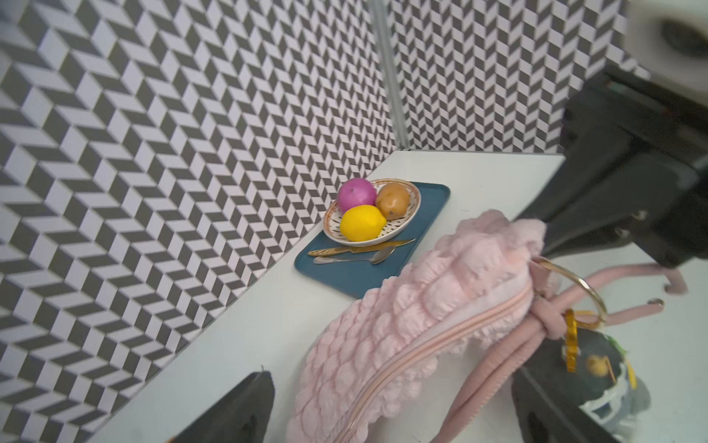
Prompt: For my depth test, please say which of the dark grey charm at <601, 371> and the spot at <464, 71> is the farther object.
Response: The spot at <464, 71>.

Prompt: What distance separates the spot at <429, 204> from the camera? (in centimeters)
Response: 50 cm.

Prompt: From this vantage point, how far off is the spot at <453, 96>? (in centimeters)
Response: 63 cm.

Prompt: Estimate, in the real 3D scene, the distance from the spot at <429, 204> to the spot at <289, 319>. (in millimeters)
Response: 323 mm.

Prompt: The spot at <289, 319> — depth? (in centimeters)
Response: 39 cm.

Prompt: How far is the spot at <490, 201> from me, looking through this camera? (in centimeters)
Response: 46 cm.

